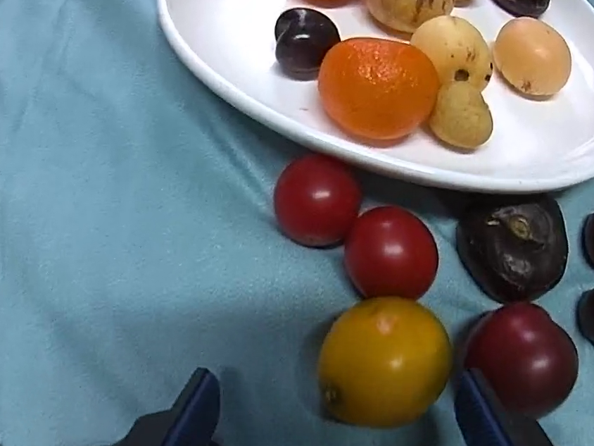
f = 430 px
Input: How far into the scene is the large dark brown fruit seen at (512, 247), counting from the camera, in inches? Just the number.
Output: 5.8
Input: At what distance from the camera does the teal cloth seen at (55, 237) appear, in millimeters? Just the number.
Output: 135
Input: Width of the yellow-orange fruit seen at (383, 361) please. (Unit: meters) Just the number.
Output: 0.038
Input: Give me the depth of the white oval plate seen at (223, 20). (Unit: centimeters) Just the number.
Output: 18.3
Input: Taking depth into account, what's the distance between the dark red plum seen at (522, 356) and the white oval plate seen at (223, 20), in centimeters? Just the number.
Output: 19.4
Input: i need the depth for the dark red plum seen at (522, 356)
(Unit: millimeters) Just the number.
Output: 118
